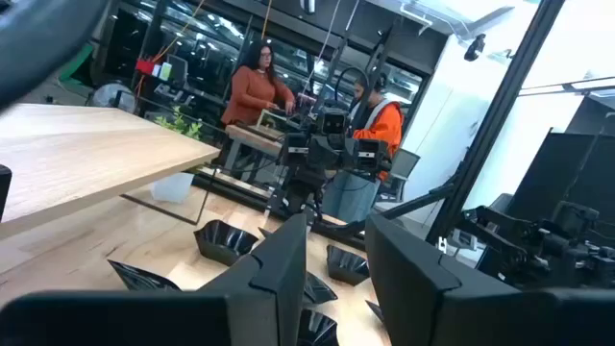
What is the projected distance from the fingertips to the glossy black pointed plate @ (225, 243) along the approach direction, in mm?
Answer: 349
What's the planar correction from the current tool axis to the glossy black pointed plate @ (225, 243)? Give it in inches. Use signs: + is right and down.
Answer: -5.9, 8.8
